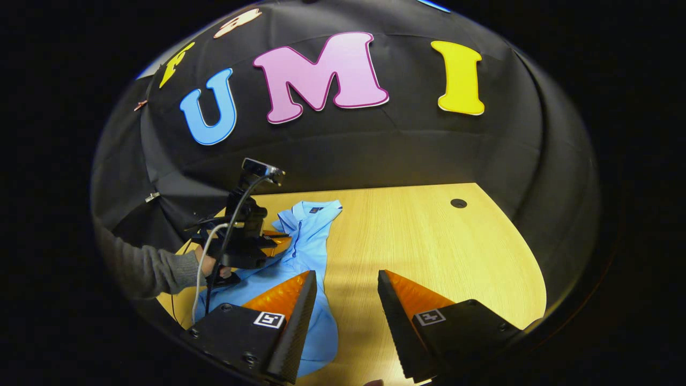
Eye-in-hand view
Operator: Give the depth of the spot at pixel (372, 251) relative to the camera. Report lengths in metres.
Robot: The depth is 0.352 metres.
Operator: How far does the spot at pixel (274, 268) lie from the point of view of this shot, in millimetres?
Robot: Somewhere near 343 millimetres.
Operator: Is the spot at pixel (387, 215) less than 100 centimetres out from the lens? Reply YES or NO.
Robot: YES
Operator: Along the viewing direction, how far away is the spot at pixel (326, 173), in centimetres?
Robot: Approximately 60.4 centimetres.
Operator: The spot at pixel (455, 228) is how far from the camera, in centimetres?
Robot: 34.9 centimetres from the camera.
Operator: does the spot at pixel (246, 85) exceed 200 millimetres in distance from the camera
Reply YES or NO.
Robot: YES
